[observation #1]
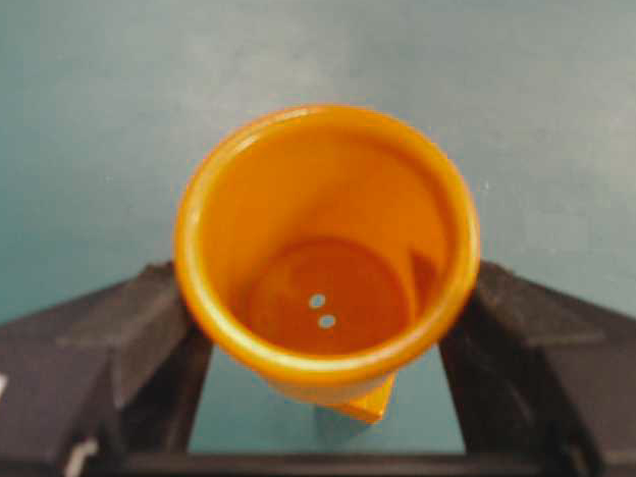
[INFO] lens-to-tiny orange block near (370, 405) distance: 0.224 metres
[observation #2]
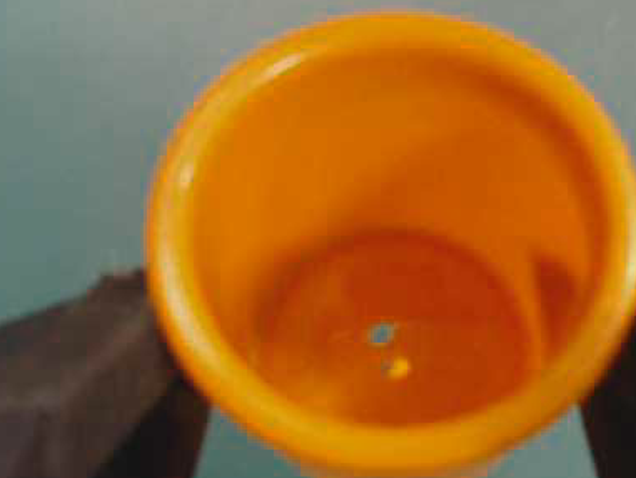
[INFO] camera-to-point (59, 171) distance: 0.262 metres
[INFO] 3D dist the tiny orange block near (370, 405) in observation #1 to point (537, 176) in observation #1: 0.137 metres
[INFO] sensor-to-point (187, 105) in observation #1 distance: 0.292 metres
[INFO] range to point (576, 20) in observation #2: 0.261 metres
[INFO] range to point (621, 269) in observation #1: 0.280 metres
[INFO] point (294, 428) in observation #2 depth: 0.106 metres
